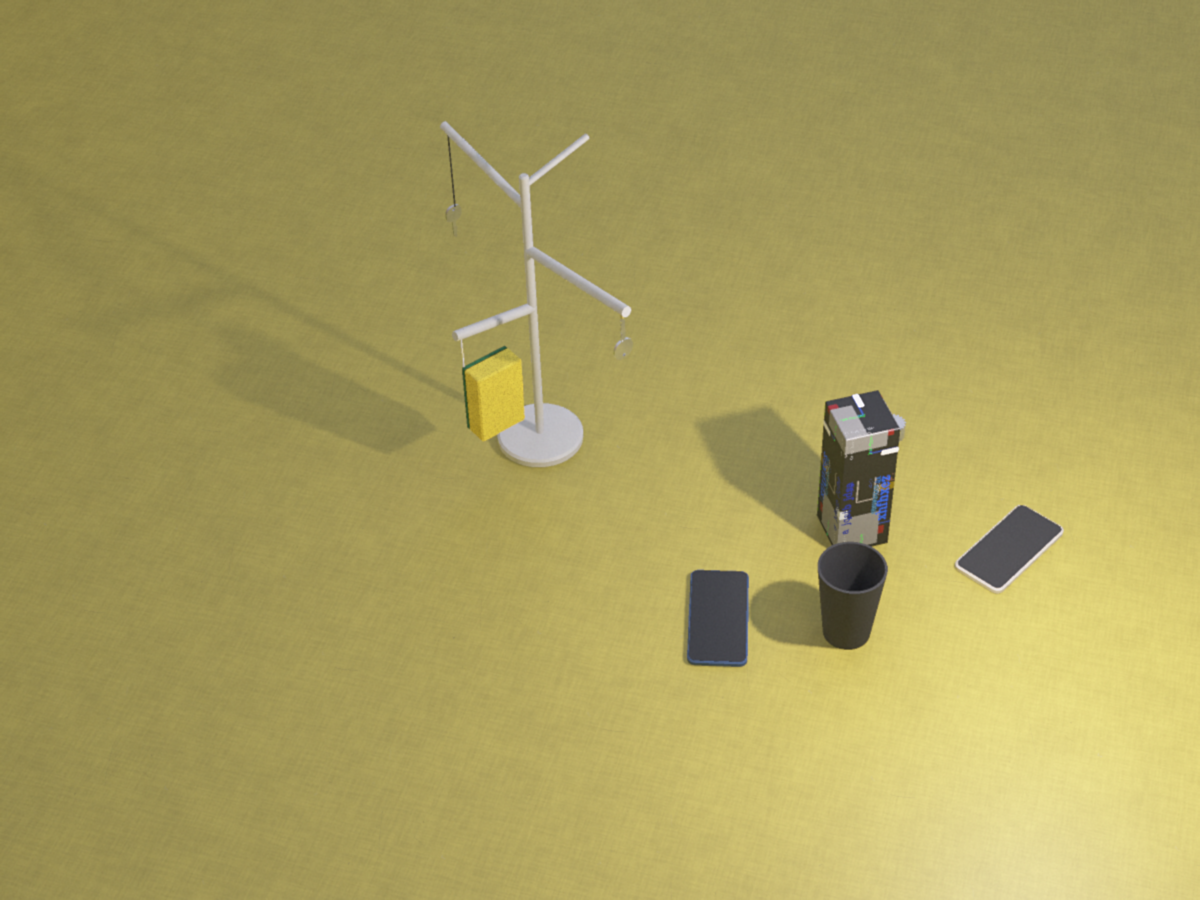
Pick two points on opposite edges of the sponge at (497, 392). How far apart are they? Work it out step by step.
Real size: about 7.4 cm
Opposite edges: (464, 396), (522, 390)
Apparent size = sqrt((522 - 464)^2 + (396 - 390)^2) = 58 px
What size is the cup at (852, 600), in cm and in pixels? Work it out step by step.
Real size: about 12.6 cm
Opposite edges: (852, 542), (852, 649)
Apparent size = 649 - 542 = 107 px
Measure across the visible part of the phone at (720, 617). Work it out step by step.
Real size: about 6.9 cm
Opposite edges: (689, 617), (747, 618)
Apparent size = sqrt((747 - 689)^2 + (618 - 617)^2) = 58 px
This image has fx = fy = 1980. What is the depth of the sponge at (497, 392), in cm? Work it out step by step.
Distance = focal length * real size / apparent size = 1980 * 7.4 / 58 = 252.6 cm
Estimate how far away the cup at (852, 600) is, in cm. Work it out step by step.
Distance = focal length * real size / apparent size = 1980 * 12.6 / 107 = 233.2 cm
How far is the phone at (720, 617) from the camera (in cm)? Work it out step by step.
Distance = focal length * real size / apparent size = 1980 * 6.9 / 58 = 235.6 cm
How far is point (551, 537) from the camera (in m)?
2.45
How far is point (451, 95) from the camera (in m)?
3.15
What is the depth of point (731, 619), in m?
2.34
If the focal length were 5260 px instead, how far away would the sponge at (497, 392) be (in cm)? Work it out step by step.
Distance = focal length * real size / apparent size = 5260 * 7.4 / 58 = 671.1 cm
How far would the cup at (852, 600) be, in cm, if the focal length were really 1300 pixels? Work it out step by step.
Distance = focal length * real size / apparent size = 1300 * 12.6 / 107 = 153.1 cm
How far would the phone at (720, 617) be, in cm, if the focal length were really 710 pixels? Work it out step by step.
Distance = focal length * real size / apparent size = 710 * 6.9 / 58 = 84.5 cm
